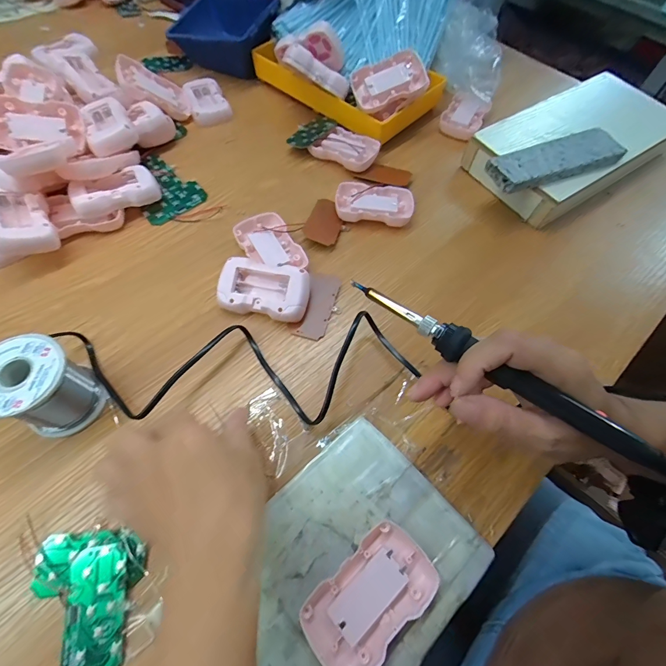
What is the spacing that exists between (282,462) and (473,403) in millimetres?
160

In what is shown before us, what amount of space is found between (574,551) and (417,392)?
0.964ft

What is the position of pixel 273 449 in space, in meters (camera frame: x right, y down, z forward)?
(-0.049, 0.096, 0.293)

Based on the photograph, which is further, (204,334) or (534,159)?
(534,159)

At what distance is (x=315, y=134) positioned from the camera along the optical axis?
457 mm

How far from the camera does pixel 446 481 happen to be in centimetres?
28.8

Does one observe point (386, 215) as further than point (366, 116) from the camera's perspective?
No

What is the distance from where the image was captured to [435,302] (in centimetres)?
43.3

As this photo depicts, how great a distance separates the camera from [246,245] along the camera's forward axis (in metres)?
0.382

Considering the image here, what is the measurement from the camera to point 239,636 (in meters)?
0.158

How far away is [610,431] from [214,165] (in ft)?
1.573

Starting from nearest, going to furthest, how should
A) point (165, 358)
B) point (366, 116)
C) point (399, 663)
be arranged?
point (399, 663), point (165, 358), point (366, 116)

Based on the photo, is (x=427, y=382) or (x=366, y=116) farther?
(x=366, y=116)

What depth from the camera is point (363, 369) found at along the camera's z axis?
1.112 feet

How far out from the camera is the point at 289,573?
0.822ft

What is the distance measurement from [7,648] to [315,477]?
0.222 metres

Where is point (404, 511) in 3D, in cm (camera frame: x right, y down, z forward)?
(5.5, 13.6, 27.2)

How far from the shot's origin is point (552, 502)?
1.310 ft

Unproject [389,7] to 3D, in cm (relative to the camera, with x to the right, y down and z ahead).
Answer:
(7.4, -42.6, 46.5)

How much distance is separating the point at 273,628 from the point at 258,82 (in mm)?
655

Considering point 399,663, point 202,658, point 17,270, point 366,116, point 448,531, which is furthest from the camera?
point 366,116

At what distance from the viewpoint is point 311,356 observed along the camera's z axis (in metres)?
0.336

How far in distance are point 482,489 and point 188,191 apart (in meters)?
0.438
